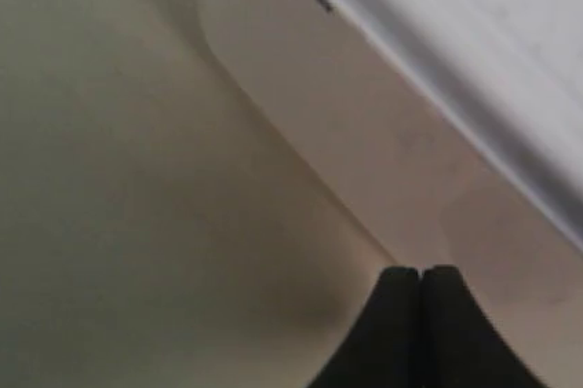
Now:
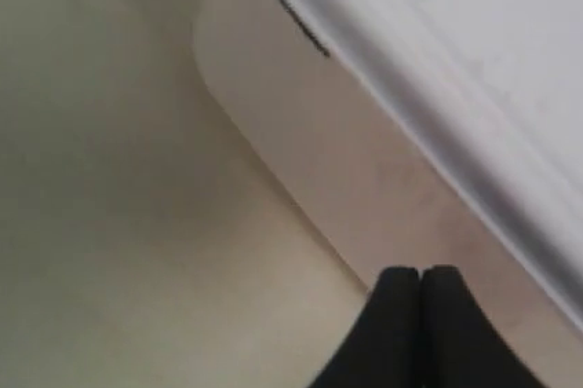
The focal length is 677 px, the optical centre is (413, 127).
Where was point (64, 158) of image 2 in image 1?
[153, 73]
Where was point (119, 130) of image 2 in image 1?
[203, 47]
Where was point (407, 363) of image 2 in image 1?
on the gripper
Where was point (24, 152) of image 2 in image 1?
[116, 67]
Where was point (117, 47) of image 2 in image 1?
out of view
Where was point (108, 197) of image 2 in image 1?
[197, 110]
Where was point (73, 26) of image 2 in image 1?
out of view
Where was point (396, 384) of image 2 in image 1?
on the gripper
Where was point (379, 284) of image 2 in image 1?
on the gripper
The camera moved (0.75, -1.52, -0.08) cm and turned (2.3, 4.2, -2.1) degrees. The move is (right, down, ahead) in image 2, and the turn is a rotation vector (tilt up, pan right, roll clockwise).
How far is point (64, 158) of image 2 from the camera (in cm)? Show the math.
Match in image 1: (153, 73)
Lens distortion: small
Corrected for the turn = (153, 73) rotated by (-2.3, -4.2, 2.1) degrees = (97, 88)
Shift in y = 88 − 158 = -70 px
Pixels from centre = 88 − 127 = -39 px
Depth = (focal length × move down − pixels from centre × move ahead) / shift = (677 × (-1.52) − (-39) × (-0.08)) / (-70) = (-1029.04 − 3.12) / (-70) = -1032.16 / (-70) = 14.7 cm
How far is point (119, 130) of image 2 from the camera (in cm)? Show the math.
Match in image 1: (203, 47)
Lens distortion: small
Corrected for the turn = (203, 47) rotated by (-2.3, -4.2, 2.1) degrees = (151, 64)
Shift in y = 64 − 130 = -66 px
Pixels from centre = 64 − 127 = -63 px
Depth = (focal length × move down − pixels from centre × move ahead) / shift = (677 × (-1.52) − (-63) × (-0.08)) / (-66) = (-1029.04 − 5.04) / (-66) = -1034.08 / (-66) = 15.7 cm
